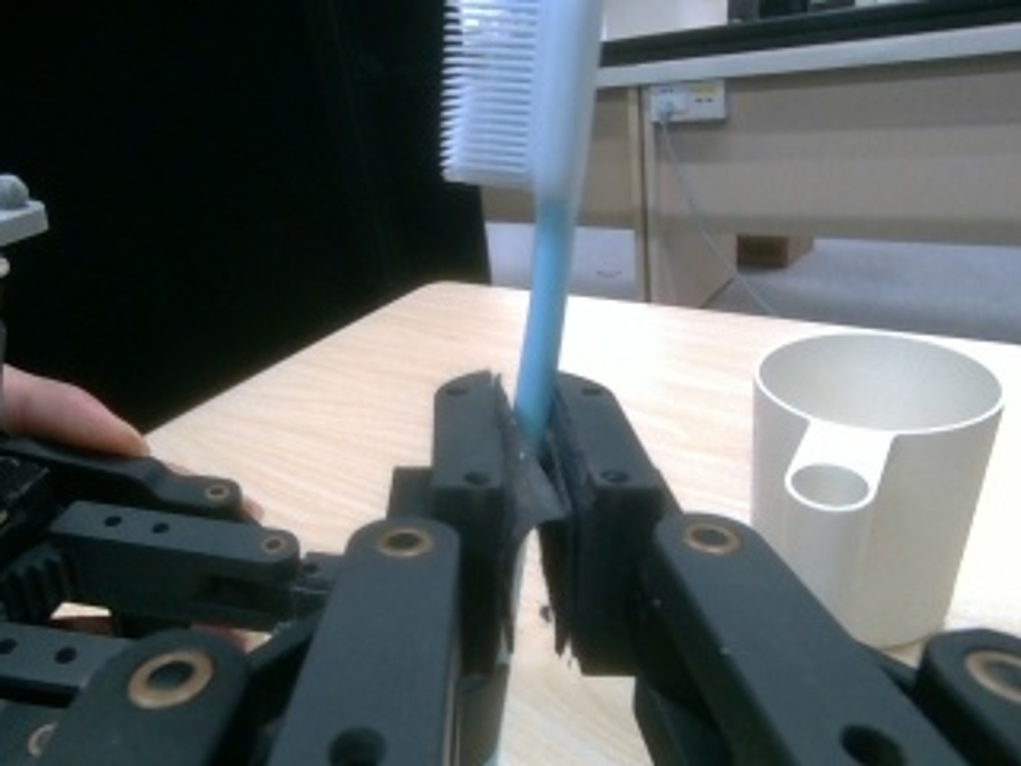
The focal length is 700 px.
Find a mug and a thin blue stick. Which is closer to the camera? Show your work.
Mug: pixel (875, 406), depth ≈ 26.8 cm
Thin blue stick: pixel (553, 247), depth ≈ 8.7 cm
Comparison: 8.7 < 26.8
Closer: thin blue stick
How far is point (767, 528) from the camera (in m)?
0.256
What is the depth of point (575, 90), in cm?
7.9
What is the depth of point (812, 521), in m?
0.187
